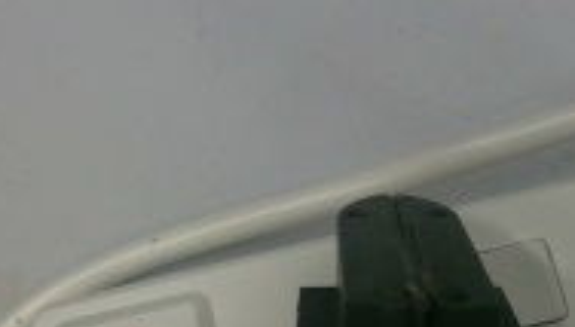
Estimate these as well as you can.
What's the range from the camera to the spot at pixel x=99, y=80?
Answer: 16.6 cm from the camera.
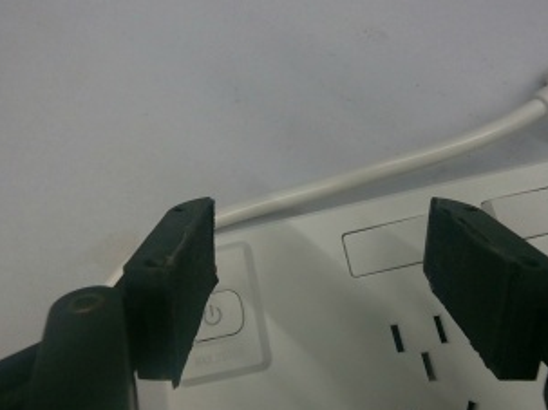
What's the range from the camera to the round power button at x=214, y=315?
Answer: 12.2 cm from the camera.
